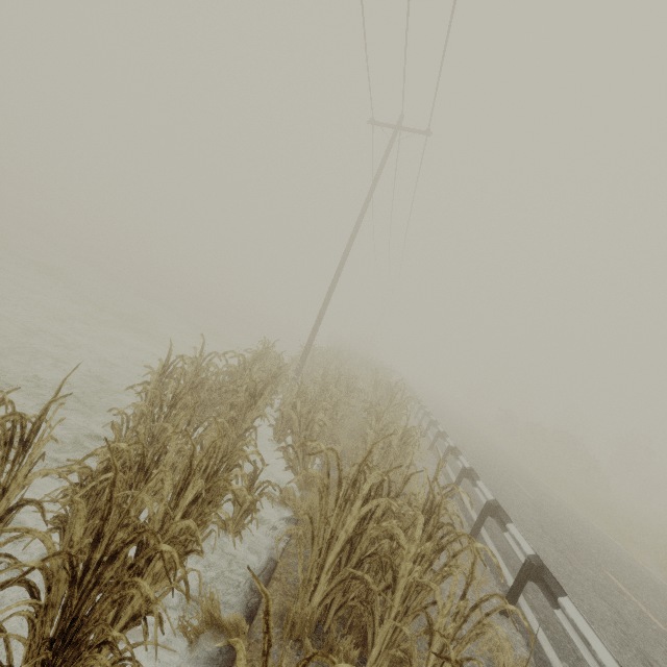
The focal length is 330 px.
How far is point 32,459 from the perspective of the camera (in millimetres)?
2570

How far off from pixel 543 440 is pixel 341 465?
33493 mm

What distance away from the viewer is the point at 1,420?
228 cm

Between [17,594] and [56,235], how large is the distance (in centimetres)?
3344

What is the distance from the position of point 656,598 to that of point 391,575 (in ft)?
32.0

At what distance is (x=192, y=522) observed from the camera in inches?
98.7

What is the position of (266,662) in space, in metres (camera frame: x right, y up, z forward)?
(-0.32, -1.55, 1.57)

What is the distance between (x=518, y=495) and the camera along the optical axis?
463 inches

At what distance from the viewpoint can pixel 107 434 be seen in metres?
5.57

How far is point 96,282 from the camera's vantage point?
16656mm

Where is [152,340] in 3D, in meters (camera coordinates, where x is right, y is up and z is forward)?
(-6.35, -0.24, 11.72)

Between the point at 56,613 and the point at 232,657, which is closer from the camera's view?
the point at 56,613

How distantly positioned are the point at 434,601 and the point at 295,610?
1.39 m

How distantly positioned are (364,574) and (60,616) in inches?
92.6

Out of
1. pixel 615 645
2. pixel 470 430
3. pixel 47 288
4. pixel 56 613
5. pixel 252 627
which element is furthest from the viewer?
pixel 470 430

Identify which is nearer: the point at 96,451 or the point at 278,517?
the point at 96,451

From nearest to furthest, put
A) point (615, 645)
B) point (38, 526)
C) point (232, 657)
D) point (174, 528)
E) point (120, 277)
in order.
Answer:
point (174, 528), point (232, 657), point (38, 526), point (615, 645), point (120, 277)

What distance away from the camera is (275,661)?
116 inches

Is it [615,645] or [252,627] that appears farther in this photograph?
[615,645]

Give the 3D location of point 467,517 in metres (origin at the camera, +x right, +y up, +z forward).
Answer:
(3.21, -4.41, 7.99)

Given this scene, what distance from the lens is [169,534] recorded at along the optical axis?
106 inches

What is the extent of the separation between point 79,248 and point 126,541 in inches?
1229

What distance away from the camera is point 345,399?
32.2ft
